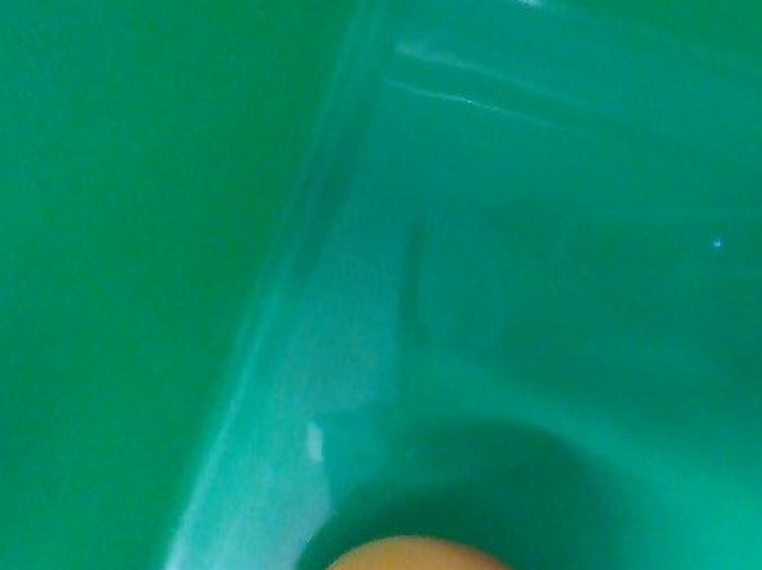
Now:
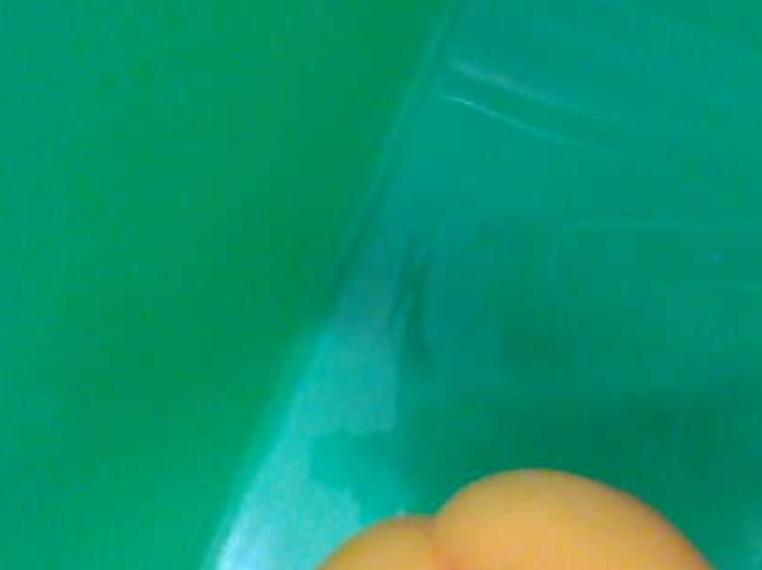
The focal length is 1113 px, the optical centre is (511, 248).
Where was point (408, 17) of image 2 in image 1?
[302, 61]
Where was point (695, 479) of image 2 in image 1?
[610, 490]
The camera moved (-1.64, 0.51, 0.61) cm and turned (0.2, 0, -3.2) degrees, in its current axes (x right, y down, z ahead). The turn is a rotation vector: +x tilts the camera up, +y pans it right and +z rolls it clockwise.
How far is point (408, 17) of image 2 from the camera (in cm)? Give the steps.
In image 1: (302, 61)
Lens distortion: small
With the camera's turn undone = (302, 61) rotated by (-0.2, 0, 3.2) degrees = (313, 54)
Shift in x = 313 − 408 = -95 px
Pixels from centre = 313 − 511 = -198 px
Depth = (focal length × move right − pixels from centre × move ahead) ÷ shift = (1113 × (-1.64) − (-198) × 0.61) ÷ (-95) = (-1825.32 − (-120.78)) ÷ (-95) = -1704.54 ÷ (-95) = 17.9 cm
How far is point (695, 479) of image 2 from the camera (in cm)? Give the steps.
In image 1: (610, 490)
Lens distortion: small
With the camera's turn undone = (610, 490) rotated by (-0.2, 0, 3.2) degrees = (596, 499)
Shift in x = 596 − 695 = -99 px
Pixels from centre = 596 − 511 = 85 px
Depth = (focal length × move right − pixels from centre × move ahead) ÷ shift = (1113 × (-1.64) − 85 × 0.61) ÷ (-99) = (-1825.32 − 51.85) ÷ (-99) = -1877.17 ÷ (-99) = 19.0 cm
